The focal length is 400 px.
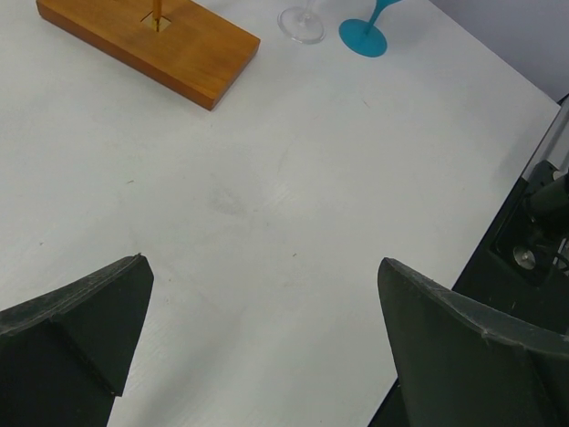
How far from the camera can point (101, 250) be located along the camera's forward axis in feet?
1.09

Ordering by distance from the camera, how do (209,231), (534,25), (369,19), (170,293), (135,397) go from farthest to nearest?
(534,25) → (369,19) → (209,231) → (170,293) → (135,397)

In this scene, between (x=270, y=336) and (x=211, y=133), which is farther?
(x=211, y=133)

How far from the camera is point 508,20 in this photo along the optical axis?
66.8 centimetres

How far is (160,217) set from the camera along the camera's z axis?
362mm

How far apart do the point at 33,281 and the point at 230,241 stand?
6.48 inches

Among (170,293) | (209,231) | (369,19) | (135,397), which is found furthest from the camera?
(369,19)

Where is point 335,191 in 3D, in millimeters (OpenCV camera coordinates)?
(55, -24, 435)

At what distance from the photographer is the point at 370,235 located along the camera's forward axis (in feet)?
1.39

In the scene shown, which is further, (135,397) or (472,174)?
(472,174)

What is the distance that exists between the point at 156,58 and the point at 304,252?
257 mm

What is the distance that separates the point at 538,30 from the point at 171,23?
0.58m

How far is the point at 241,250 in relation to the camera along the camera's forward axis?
14.60 inches

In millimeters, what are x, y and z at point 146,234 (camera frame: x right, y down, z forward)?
(-124, 19, 350)

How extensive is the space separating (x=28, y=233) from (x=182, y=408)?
191 millimetres

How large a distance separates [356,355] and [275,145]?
23.2cm

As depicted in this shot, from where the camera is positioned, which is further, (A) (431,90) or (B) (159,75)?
(A) (431,90)

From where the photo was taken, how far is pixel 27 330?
77 millimetres

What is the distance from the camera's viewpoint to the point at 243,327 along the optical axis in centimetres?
34.0

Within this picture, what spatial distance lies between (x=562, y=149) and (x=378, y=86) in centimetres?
30.3

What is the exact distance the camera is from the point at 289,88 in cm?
48.4

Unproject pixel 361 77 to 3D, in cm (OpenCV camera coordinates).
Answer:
(10.3, -18.3, 53.4)

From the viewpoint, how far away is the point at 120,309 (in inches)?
4.74
